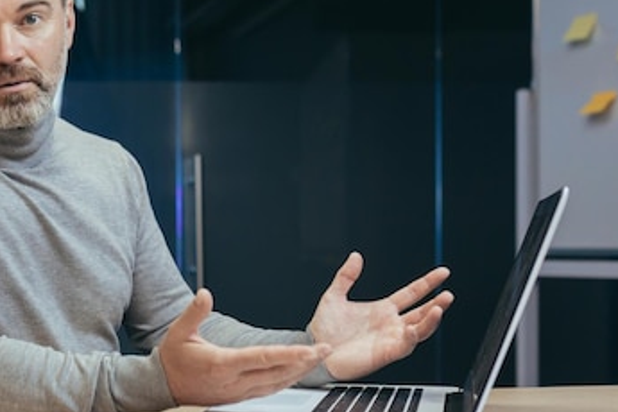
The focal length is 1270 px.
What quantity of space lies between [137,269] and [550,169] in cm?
217

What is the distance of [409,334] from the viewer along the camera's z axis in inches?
59.3

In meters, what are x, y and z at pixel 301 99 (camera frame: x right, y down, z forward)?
(-0.02, -0.37, 4.40)

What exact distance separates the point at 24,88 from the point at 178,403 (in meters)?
0.57

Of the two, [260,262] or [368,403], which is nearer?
[368,403]

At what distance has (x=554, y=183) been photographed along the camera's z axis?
379cm

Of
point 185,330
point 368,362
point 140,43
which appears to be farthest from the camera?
point 140,43

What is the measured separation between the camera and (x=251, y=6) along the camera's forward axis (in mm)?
4352

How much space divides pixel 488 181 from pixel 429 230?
274 mm

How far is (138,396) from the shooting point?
1.32 meters

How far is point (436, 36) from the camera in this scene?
4471 mm

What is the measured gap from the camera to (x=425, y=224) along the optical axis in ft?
14.7

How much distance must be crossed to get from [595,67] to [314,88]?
110 centimetres

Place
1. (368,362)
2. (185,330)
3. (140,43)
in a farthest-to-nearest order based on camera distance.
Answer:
(140,43) > (368,362) > (185,330)

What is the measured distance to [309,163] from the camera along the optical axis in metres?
4.39

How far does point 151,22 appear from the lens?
4.28 m

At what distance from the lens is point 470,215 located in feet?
14.8

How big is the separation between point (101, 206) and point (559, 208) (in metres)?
0.76

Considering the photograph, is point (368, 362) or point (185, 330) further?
point (368, 362)

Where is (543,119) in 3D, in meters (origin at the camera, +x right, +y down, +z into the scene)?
(0.70, -0.26, 3.84)

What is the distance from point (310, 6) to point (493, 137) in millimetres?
797

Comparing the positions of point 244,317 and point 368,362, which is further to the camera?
point 244,317

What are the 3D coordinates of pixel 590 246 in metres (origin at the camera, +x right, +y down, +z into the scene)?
(0.80, 0.11, 3.68)
